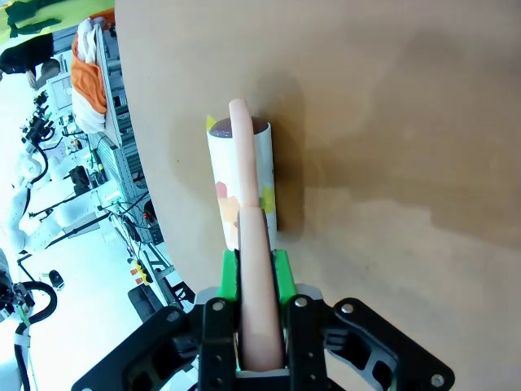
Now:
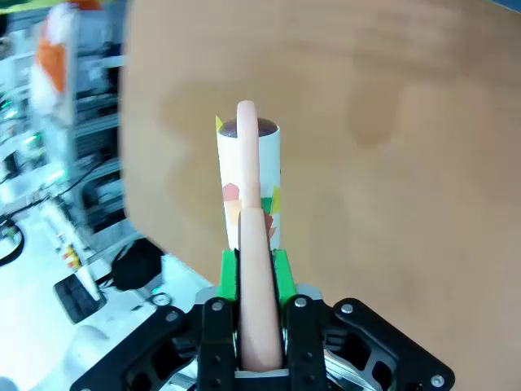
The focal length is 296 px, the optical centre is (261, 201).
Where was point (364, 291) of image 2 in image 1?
out of view
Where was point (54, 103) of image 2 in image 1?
[100, 121]
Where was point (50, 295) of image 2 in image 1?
[126, 301]
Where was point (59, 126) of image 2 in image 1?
[109, 145]
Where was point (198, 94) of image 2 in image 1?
[205, 138]
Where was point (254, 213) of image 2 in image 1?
moved
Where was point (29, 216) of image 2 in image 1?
[101, 227]
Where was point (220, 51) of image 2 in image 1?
[219, 66]
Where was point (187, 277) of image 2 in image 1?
hidden
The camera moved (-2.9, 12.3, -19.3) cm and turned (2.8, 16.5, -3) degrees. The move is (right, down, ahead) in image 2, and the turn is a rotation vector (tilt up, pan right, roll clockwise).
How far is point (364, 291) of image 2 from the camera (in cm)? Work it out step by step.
Match in image 1: out of view, so can't triangulate
Depth by eye ≈ 39.3 cm
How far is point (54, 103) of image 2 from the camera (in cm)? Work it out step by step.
Match in image 1: (100, 121)
Lens distortion: too large to triangulate
Depth by eye ≈ 121.7 cm
